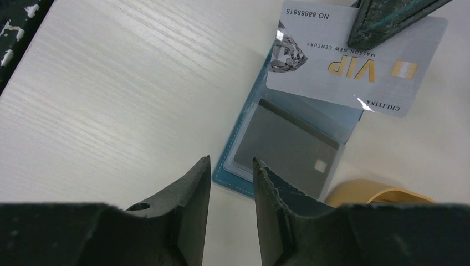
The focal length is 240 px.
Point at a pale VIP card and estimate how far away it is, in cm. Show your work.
Position in the image: (369, 80)
Edge pixels: (276, 38), (426, 68)
Size in the image = sqrt((426 - 276)^2 + (68 - 38)^2) = 153 px
True size ≈ 8.4 cm
Depth = focal length * true size / size in the image = 240 * 8.4 / 153 = 13.2 cm
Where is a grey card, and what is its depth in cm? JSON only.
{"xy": [297, 151], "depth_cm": 19.7}
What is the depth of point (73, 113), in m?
0.162
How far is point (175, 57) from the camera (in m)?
0.177
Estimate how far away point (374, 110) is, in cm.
13.8
